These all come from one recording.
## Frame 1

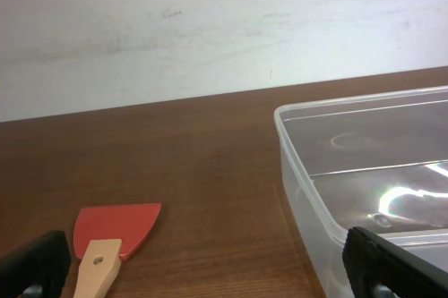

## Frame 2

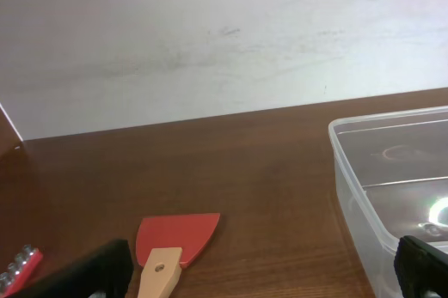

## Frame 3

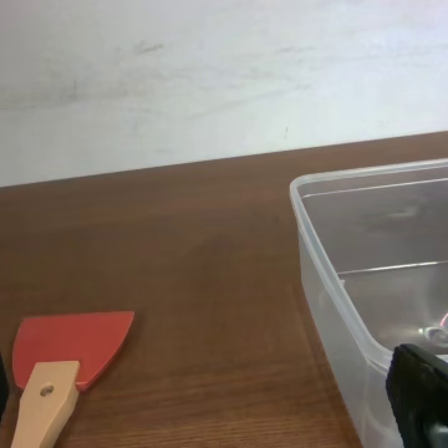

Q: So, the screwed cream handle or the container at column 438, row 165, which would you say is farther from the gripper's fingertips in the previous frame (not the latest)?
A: The container
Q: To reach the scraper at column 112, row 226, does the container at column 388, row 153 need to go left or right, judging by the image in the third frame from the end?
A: Left
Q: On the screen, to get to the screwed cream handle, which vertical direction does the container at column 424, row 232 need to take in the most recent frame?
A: Down
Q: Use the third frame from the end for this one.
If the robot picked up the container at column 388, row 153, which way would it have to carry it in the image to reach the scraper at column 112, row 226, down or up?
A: Down
